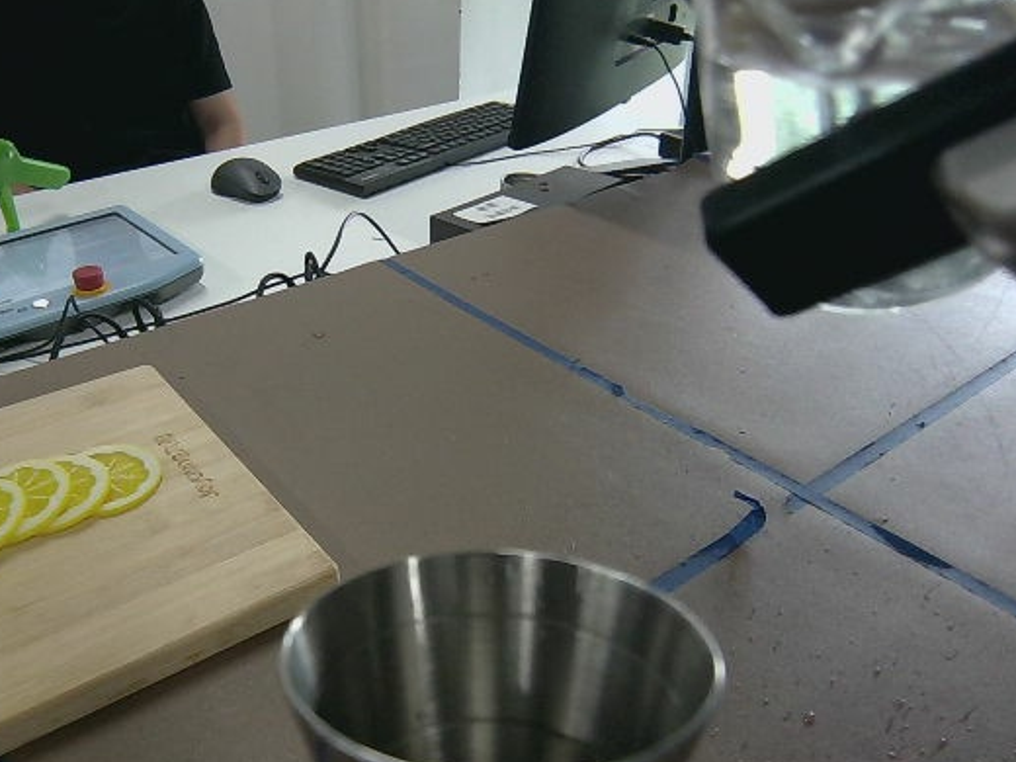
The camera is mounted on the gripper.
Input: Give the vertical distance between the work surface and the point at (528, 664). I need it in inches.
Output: It's 7.8 inches up.
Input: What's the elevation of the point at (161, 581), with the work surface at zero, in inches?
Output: Its height is 0.7 inches.
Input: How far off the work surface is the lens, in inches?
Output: The camera is at 11.8 inches.
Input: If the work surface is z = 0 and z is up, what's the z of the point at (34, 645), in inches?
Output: Its height is 0.7 inches.
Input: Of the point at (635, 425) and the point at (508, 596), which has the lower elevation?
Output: It's the point at (635, 425).
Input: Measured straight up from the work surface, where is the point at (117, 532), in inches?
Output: It's 0.7 inches up.
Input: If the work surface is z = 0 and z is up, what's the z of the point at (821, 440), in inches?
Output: It's 0.0 inches up.
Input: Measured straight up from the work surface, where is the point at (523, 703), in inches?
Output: It's 7.6 inches up.
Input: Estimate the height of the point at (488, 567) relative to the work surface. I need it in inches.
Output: Its height is 8.3 inches.
